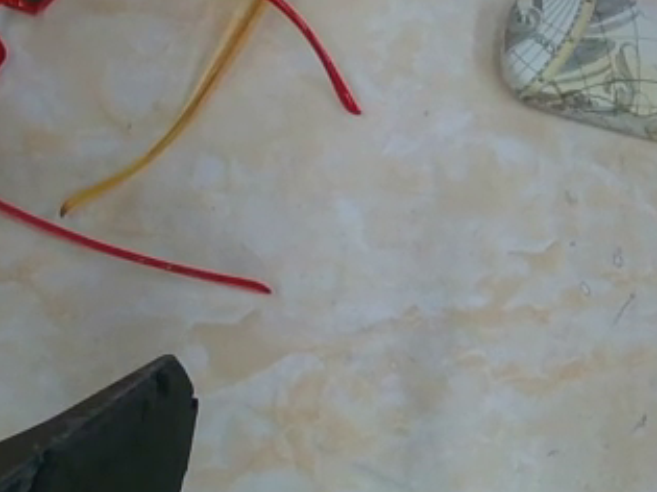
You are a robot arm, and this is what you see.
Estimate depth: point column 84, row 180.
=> About 36.7 cm from the camera.
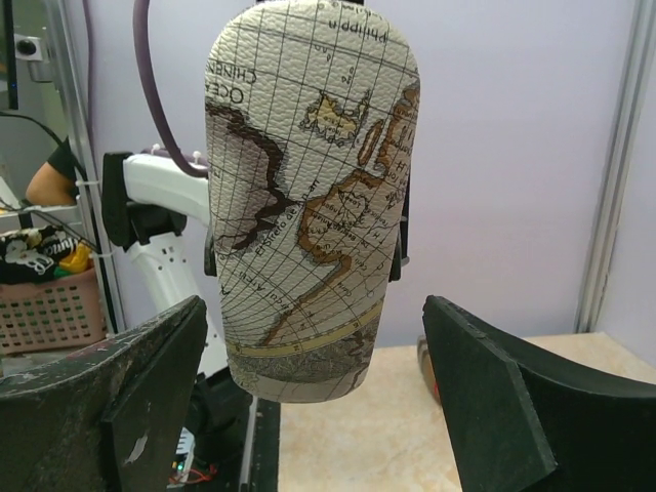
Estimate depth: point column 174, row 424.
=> About 11.4 cm from the camera.
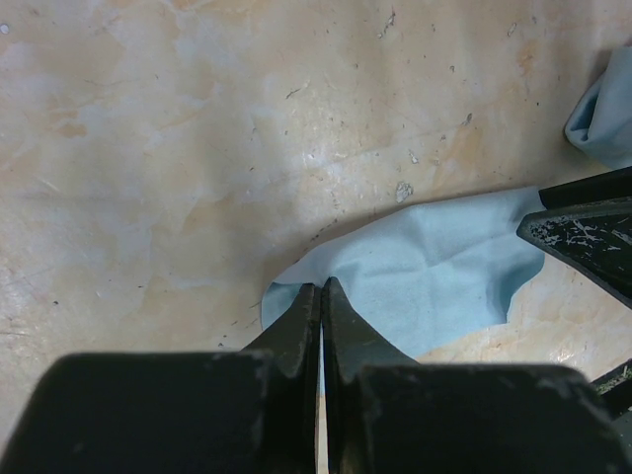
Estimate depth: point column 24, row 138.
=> About 11.2 cm from the camera.
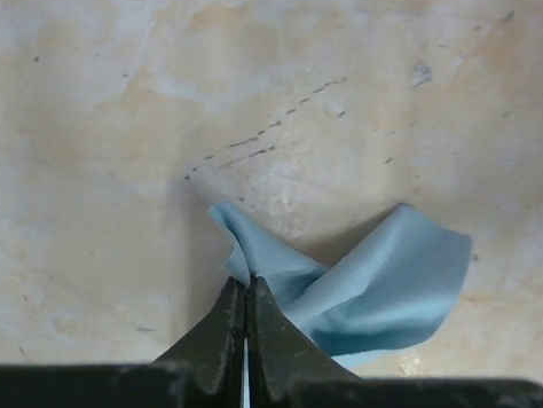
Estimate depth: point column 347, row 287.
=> About 17.6 cm from the camera.
